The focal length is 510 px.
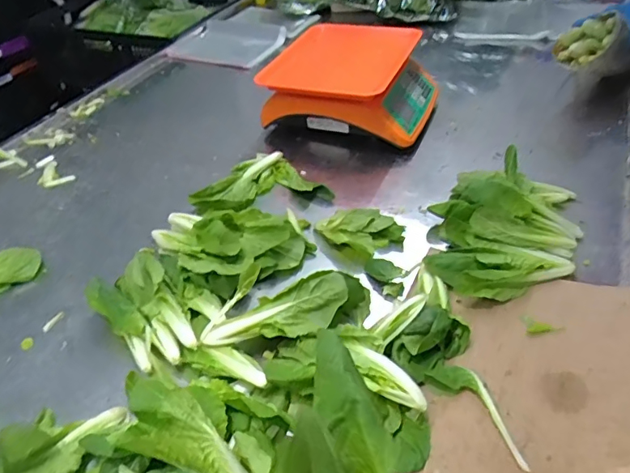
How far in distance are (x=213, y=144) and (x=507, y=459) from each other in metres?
0.696

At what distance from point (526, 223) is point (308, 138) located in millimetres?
427

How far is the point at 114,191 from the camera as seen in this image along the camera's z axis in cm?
84.8

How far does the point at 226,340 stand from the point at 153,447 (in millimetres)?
144

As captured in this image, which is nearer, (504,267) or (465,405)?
(465,405)

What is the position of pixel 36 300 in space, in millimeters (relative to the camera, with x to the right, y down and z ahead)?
(-365, 83, 666)

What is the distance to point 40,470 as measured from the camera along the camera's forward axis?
0.458m

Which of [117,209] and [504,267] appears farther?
[117,209]

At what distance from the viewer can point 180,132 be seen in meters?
0.989

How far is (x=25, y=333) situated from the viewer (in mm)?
622

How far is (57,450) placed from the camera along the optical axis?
474 mm

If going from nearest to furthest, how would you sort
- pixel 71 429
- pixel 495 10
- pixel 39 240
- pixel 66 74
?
1. pixel 71 429
2. pixel 39 240
3. pixel 495 10
4. pixel 66 74

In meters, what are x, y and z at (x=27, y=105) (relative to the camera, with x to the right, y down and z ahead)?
(-0.927, -0.422, 1.643)

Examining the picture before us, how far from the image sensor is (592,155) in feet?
2.741

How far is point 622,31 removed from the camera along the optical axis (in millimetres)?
877

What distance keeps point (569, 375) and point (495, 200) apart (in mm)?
229

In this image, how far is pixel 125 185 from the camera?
85.9cm

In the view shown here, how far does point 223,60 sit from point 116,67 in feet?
1.263

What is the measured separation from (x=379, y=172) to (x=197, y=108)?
44.8 cm

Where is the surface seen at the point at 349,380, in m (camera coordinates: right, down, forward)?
(0.017, 0.071, 0.250)

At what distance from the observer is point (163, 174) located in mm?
870

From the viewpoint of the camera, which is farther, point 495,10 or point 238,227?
point 495,10

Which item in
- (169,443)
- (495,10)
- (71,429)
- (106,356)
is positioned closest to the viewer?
(169,443)
